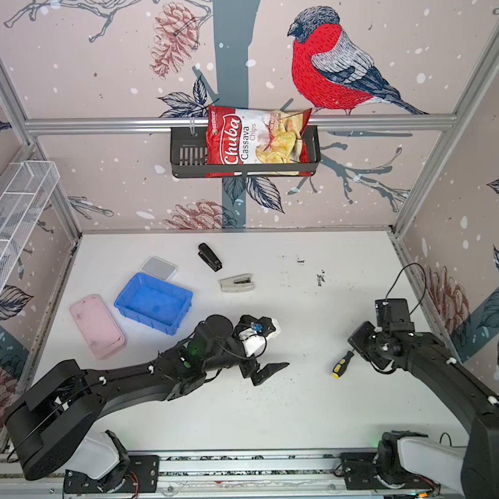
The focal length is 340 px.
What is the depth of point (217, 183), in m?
1.143
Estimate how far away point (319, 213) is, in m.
1.223
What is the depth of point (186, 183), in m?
1.139
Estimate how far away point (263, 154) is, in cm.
89.8
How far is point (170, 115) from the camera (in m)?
0.962
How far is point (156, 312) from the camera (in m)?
1.016
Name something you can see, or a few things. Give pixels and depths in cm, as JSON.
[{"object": "beige stapler", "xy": [238, 283], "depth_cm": 105.7}, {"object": "grey plastic container", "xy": [158, 267], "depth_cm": 111.2}, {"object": "black stapler", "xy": [205, 251], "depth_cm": 112.5}, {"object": "red cassava chips bag", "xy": [236, 135], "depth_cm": 89.0}]
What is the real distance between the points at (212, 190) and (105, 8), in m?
0.559
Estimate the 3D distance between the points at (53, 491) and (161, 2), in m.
1.106
